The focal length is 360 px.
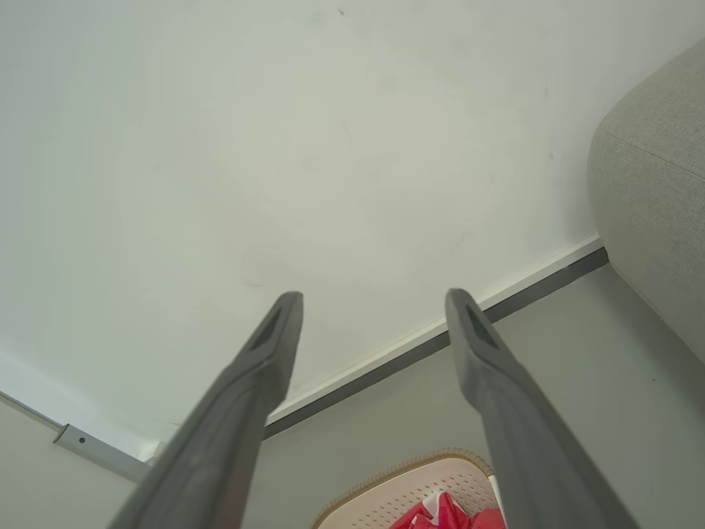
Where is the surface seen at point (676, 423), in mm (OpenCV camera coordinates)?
(400, 195, 384)

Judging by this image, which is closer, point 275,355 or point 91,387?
point 275,355

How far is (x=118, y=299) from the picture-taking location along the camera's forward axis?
71.4 cm

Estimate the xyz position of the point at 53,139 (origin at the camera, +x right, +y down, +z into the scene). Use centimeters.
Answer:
(-43.7, -18.2, 57.1)

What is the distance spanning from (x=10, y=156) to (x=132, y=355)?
1.357ft

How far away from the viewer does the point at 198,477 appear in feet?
0.202

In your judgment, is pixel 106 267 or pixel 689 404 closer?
pixel 689 404

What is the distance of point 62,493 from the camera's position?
724 mm

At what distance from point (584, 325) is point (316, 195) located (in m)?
0.495

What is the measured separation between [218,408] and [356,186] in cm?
52.8

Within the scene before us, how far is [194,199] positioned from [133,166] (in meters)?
0.096

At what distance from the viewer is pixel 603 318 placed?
1.799 feet

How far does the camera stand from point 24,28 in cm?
49.8

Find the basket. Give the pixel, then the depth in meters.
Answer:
(423, 488), 0.470 meters

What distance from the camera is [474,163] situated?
550 mm

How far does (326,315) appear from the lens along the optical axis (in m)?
0.711

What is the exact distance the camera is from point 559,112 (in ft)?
1.659

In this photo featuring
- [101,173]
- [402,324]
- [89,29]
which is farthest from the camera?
[402,324]
